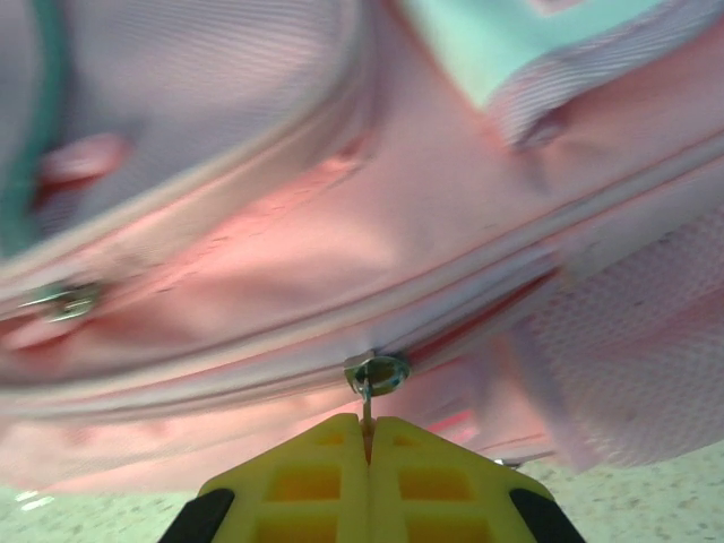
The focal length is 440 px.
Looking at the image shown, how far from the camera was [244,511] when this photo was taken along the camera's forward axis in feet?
0.19

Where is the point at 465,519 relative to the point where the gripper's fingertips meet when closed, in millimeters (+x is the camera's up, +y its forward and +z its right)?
(2, -35, 12)

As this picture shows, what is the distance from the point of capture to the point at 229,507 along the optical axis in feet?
0.19

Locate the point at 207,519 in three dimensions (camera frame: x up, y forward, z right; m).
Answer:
(-0.031, 0.056, -0.020)

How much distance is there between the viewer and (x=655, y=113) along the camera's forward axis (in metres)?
0.11

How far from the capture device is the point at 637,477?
182 mm

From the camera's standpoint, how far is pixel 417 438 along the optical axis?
79mm

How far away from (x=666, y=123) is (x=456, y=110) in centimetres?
5.4

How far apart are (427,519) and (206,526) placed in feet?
0.09

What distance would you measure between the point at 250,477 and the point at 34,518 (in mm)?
318

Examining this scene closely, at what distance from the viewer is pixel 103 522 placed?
266 mm

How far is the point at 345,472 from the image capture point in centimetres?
6.8

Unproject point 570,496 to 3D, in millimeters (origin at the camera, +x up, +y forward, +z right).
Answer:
(-95, 190, 90)

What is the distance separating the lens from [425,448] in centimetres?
7.5

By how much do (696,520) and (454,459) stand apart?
17.3 centimetres

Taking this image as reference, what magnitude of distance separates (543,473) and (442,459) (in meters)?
0.15

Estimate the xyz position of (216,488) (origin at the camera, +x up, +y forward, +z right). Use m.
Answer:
(-0.031, 0.064, -0.021)

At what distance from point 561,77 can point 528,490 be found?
0.09 m

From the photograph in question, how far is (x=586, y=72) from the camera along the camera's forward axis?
0.345 feet

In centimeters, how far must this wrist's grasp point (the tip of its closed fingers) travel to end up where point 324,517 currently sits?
3.6
